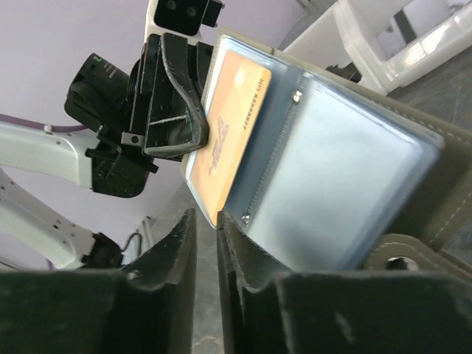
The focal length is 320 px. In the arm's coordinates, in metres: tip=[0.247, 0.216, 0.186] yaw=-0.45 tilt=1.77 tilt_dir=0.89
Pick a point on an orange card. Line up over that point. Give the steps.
Orange card: at (243, 82)
Going straight down, the gripper lands at: (404, 345)
Offset right in the image ≈ 0.049 m (as if seen from straight overhead; perspective puts the point's pixel left of the landing spot)
Offset up in the image ≈ 0.040 m
Image right, in the arm's axes = (cos(yaw), sin(yaw)) = (cos(-0.45), sin(-0.45)) = (0.900, -0.435)
Image up, in the arm's axes = (-sin(yaw), cos(yaw)) = (0.435, 0.900)
Move = offset right × image right + offset up × image up = 0.049 × (0.900, -0.435) + 0.040 × (0.435, 0.900) = (0.061, 0.015) m
New position = tip + move = (0.247, 0.216) + (0.061, 0.015) = (0.308, 0.231) m
Distance to move = √(0.061² + 0.015²) = 0.063 m
Already lined up (within 0.02 m)? 0.063 ≥ 0.02, so no
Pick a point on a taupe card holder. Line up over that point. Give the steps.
Taupe card holder: at (470, 169)
Going straight down, the gripper lands at: (404, 345)
Offset right in the image ≈ 0.088 m
Offset up in the image ≈ -0.037 m (as if seen from straight overhead; perspective puts the point's pixel above the landing spot)
Image right, in the arm's axes = (cos(yaw), sin(yaw)) = (cos(-0.45), sin(-0.45)) = (0.900, -0.435)
Image up, in the arm's axes = (-sin(yaw), cos(yaw)) = (0.435, 0.900)
Move = offset right × image right + offset up × image up = 0.088 × (0.900, -0.435) + (-0.037) × (0.435, 0.900) = (0.063, -0.072) m
New position = tip + move = (0.247, 0.216) + (0.063, -0.072) = (0.310, 0.144) m
Distance to move = √(0.063² + (-0.072)²) = 0.096 m
Already lined up (within 0.02 m)? 0.096 ≥ 0.02, so no
